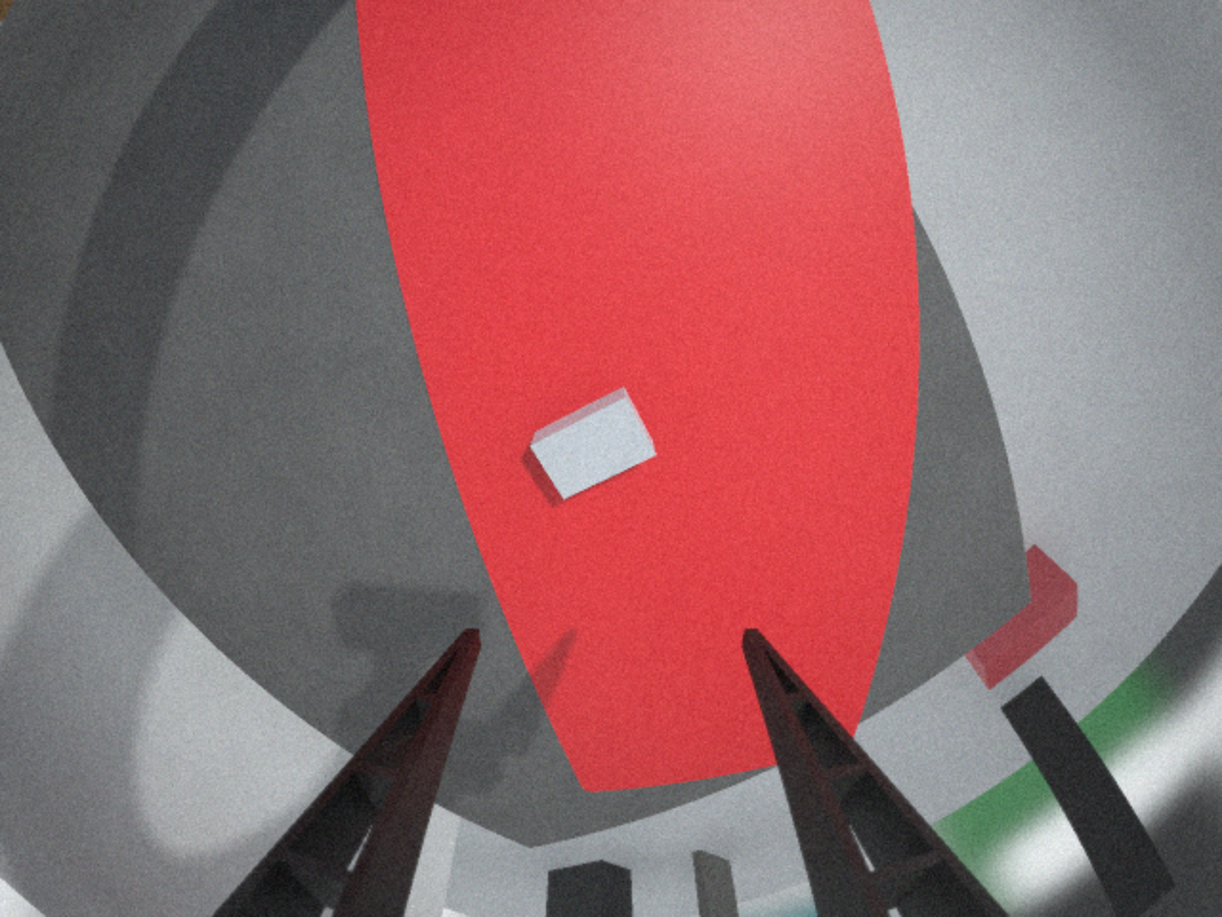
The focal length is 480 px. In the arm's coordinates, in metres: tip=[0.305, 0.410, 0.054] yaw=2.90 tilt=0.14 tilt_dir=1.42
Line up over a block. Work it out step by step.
Block: at (592, 444)
Where the gripper would land: (608, 464)
Gap right in the picture ~ -0.006 m
Gap up in the picture ~ 0.009 m
Picture right, in the arm's axes = (cos(yaw), sin(yaw)) = (cos(2.90), sin(2.90)) = (-0.971, 0.239)
Picture up, in the arm's axes = (-sin(yaw), cos(yaw)) = (-0.239, -0.971)
Move = gap right * picture right + gap up * picture up = -0.006 * (-0.971, 0.239) + 0.009 * (-0.239, -0.971) = (0.004, -0.010) m
Goal = tip + move = (0.305, 0.410) + (0.004, -0.010) = (0.309, 0.400) m
Length of the move = sqrt(0.004**2 + (-0.010)**2) = 0.011 m
Lined up to begin with (within 0.02 m)? 0.011 < 0.02, so yes
